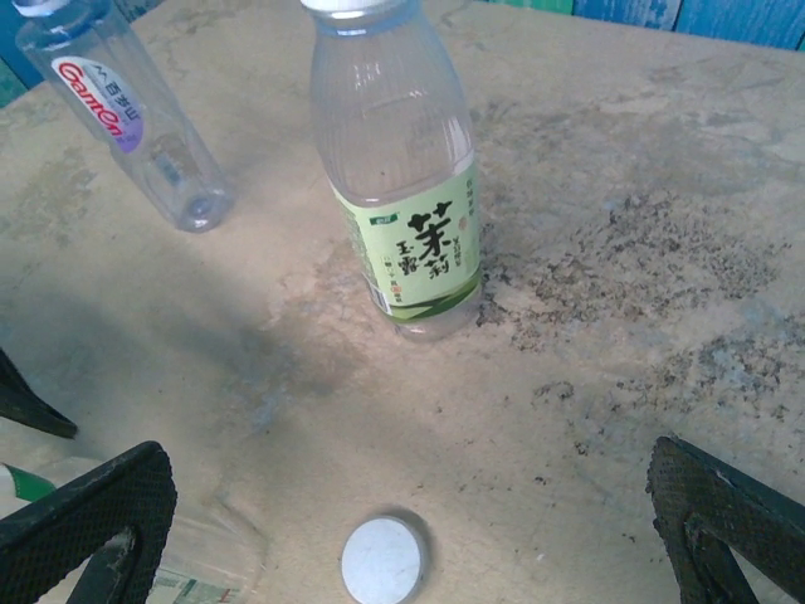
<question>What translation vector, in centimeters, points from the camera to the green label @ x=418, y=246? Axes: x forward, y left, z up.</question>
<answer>(21.8, -0.7, 2.3)</answer>
